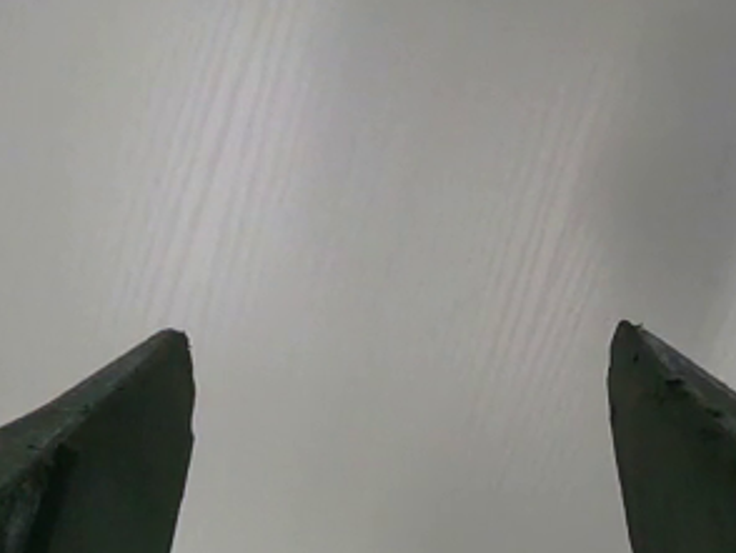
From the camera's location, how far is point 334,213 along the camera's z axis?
0.999 ft

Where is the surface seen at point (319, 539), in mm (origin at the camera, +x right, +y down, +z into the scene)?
(-15, 86, 328)

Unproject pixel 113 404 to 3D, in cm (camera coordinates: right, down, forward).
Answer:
(-2.8, 1.4, 11.1)

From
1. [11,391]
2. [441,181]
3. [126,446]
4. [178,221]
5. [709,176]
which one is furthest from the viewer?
[11,391]

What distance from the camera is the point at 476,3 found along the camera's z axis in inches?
10.82

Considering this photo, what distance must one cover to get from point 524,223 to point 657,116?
0.048 m

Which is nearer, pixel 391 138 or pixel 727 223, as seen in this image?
pixel 727 223

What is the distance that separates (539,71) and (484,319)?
74 mm

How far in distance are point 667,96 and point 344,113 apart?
96 mm

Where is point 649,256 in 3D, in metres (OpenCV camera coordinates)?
(0.078, -0.006, 0.268)

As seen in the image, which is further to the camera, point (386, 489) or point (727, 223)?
point (386, 489)

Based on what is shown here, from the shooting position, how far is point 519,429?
0.293 m

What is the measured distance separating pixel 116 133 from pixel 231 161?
4.5cm

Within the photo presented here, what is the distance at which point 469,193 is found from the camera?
28.6cm

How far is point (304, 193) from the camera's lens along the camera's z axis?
30.7 cm

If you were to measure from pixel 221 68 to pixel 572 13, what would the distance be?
0.113 m

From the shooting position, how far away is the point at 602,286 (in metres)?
0.275

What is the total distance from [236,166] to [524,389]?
0.114m

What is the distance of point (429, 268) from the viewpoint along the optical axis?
0.969ft

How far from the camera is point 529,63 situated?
0.272 meters

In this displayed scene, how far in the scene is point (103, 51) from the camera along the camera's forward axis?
32.8 cm

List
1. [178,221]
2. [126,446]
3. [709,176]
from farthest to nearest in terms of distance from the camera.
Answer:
[178,221] → [709,176] → [126,446]

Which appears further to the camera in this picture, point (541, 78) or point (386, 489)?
point (386, 489)
